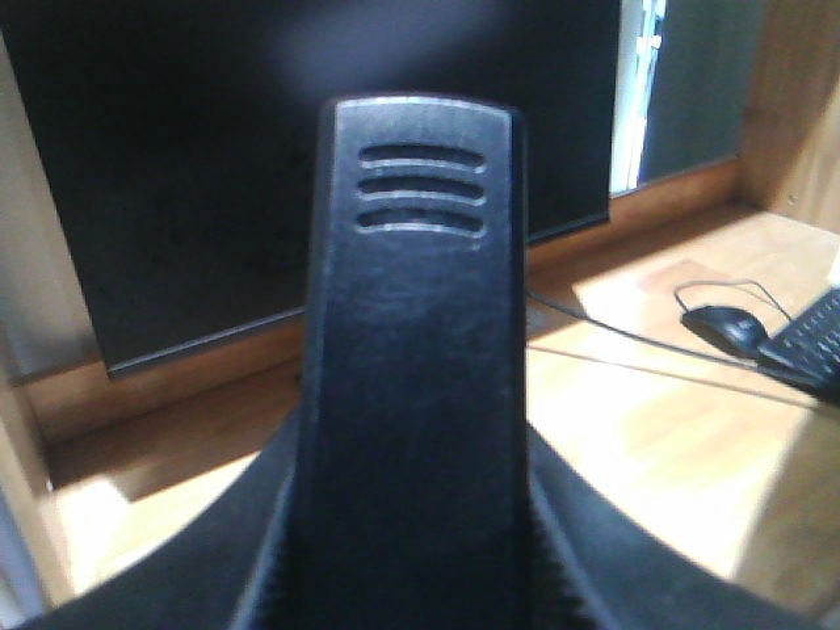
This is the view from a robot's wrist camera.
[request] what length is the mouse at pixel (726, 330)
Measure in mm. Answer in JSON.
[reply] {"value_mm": 102}
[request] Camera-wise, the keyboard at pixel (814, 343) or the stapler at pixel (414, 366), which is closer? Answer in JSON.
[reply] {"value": "stapler"}
